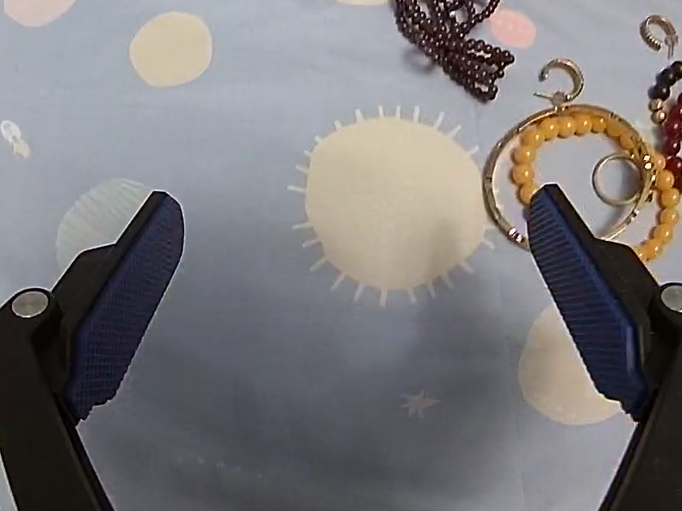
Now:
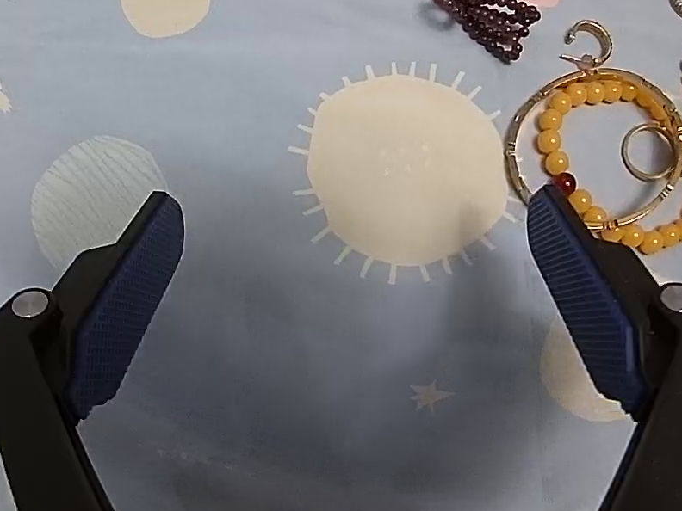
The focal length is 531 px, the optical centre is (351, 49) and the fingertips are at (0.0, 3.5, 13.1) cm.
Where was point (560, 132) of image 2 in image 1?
[534, 165]
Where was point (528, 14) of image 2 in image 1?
[503, 57]
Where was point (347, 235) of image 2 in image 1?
[341, 263]
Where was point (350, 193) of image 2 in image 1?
[343, 226]
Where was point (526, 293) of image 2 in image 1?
[503, 312]
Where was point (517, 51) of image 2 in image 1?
[494, 91]
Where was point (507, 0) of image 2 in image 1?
[483, 45]
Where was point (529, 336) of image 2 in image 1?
[505, 350]
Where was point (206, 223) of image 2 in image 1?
[211, 254]
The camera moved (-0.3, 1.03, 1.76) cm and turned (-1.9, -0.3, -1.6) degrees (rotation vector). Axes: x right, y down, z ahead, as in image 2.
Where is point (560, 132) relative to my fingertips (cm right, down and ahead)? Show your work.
Same point in image 1: (534, 165)
Lens distortion: too large to triangulate
Depth by eye ≈ 16.2 cm
Right of the camera ≈ 6.8 cm
Down from the camera ≈ 2.7 cm
From the fingertips = (right, down, depth) - fingertips = (6.8, 2.7, 16.2) - (0.0, 3.5, 13.1) = (6.8, -0.8, 3.1) cm
Between the fingers? no
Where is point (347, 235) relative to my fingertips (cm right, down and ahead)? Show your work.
Same point in image 1: (341, 263)
Lens distortion: small
Corrected for the turn = (341, 263) rotated by (1.9, 0.3, 1.6) degrees = (338, 242)
Parallax in x = 338 - 347 = -9 px, too small to triangulate
Depth by eye ≈ 14.5 cm
Right of the camera ≈ -0.1 cm
Down from the camera ≈ 5.3 cm
From the fingertips = (right, down, depth) - fingertips = (-0.1, 5.3, 14.5) - (0.0, 3.5, 13.1) = (-0.1, 1.8, 1.4) cm
Between the fingers? no
